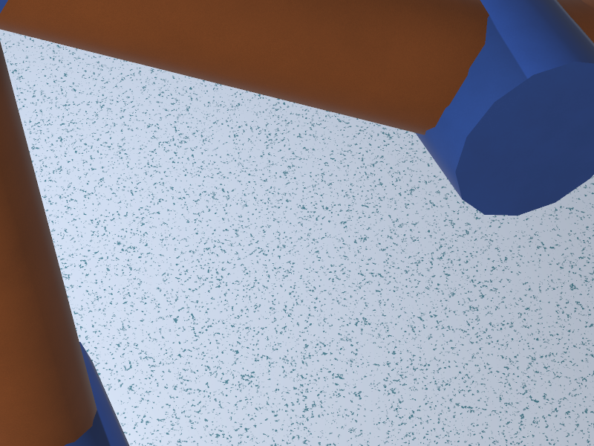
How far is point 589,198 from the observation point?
4.596 ft

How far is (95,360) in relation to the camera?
4.222ft

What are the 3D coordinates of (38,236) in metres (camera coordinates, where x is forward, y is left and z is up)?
(0.846, 0.136, -0.007)

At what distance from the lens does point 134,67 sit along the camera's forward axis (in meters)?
1.529

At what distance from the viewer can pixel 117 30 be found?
736 mm

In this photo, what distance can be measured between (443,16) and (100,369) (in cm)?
56.6

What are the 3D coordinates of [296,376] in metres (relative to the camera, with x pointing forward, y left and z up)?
(1.273, 0.000, -0.122)

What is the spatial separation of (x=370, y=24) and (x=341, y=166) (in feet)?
2.121

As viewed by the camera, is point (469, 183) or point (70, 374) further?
point (70, 374)

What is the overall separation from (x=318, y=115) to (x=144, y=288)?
0.836 ft

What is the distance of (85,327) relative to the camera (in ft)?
4.300

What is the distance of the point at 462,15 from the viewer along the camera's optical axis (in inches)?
32.34

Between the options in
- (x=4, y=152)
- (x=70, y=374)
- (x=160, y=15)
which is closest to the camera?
(x=160, y=15)

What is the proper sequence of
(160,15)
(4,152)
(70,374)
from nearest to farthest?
(160,15) < (4,152) < (70,374)

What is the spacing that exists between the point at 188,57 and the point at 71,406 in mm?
274

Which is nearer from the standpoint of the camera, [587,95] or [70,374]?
[587,95]

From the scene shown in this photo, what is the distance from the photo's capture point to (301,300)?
1.327m

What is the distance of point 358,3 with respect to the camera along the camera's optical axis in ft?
2.572

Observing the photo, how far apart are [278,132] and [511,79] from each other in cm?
67.1

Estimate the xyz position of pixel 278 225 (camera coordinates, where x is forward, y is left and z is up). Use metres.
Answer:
(1.385, 0.016, -0.002)

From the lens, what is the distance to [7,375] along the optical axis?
89.1cm

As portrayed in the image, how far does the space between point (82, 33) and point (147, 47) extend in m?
0.032
